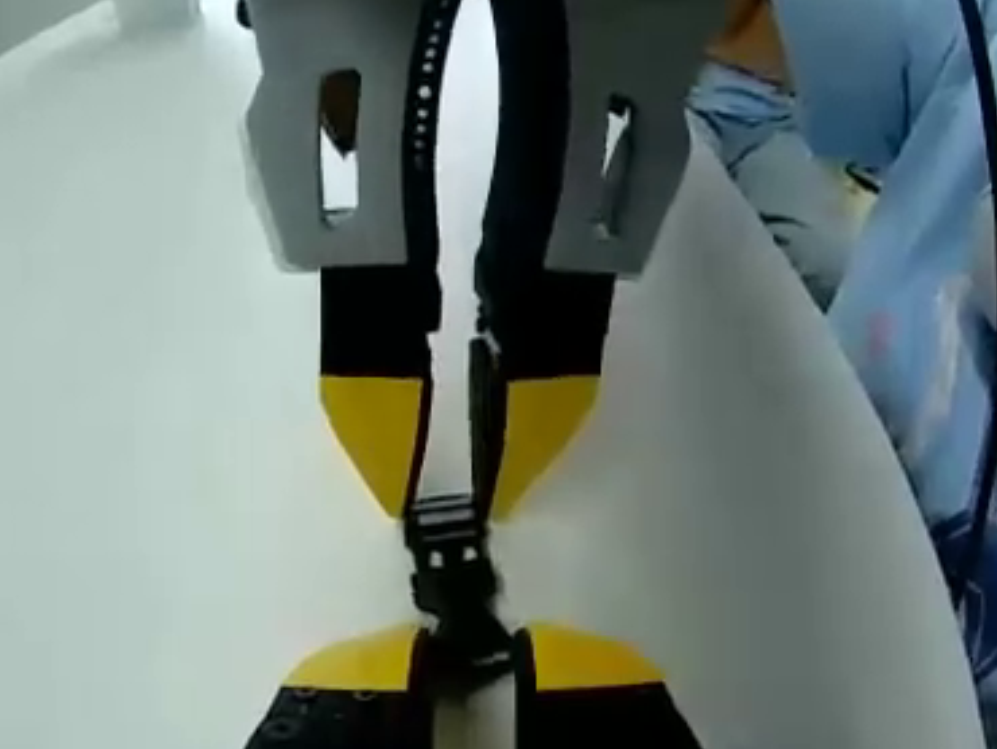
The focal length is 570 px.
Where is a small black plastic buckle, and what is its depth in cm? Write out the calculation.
Location: (456, 583)
Edge pixels: (416, 601), (496, 585)
Span in the image = sqrt((496 - 416)^2 + (601 - 585)^2) = 82 px
True span: about 2.0 cm
Depth = focal length * true span / span in the image = 570 * 2.0 / 82 = 13.9 cm
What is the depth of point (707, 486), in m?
0.154
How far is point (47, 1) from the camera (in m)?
1.353
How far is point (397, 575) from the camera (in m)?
0.137
